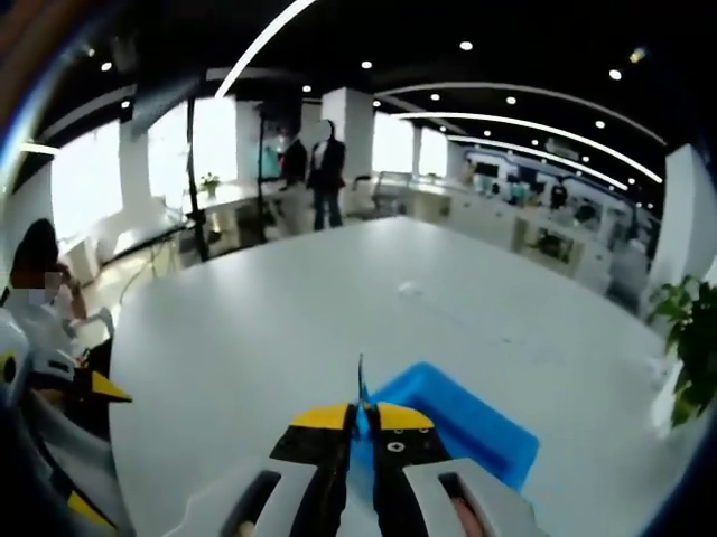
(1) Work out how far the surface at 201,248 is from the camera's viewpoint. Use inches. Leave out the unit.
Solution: 30.3
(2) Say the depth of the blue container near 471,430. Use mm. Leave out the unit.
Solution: 206
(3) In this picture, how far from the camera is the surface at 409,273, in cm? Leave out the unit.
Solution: 57.2
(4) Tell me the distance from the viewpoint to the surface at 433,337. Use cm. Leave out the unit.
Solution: 37.4
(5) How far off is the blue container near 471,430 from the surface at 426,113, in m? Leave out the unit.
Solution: 5.486
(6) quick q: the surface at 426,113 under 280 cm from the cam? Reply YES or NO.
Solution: NO
